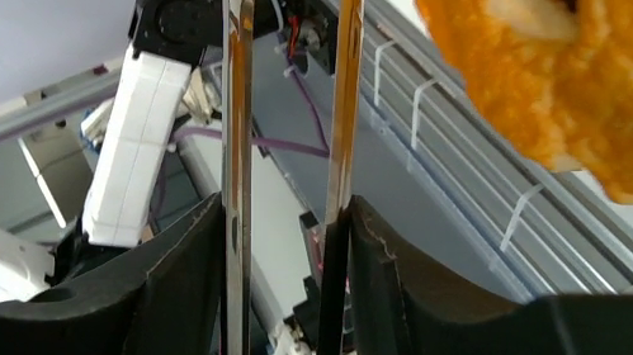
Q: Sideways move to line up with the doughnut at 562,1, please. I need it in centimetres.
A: right 8.6 cm
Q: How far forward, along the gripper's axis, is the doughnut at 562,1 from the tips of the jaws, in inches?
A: 2.1 in
